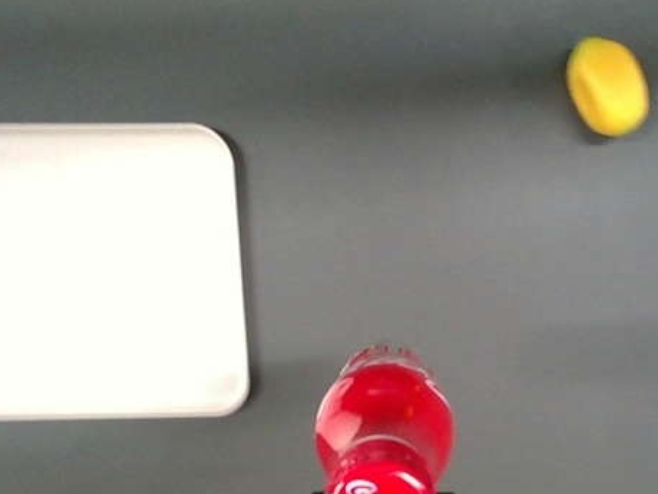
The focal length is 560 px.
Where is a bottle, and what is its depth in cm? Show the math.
Location: (385, 414)
Endpoints: (318, 454), (449, 454)
Size in pixels = 449 - 318 = 131 px
True size ≈ 4.0 cm
Depth = focal length × true size / size in pixels = 560 × 4.0 / 131 = 17.1 cm
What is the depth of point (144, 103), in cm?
48.4
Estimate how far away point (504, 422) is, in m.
0.559
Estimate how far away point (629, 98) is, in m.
0.460
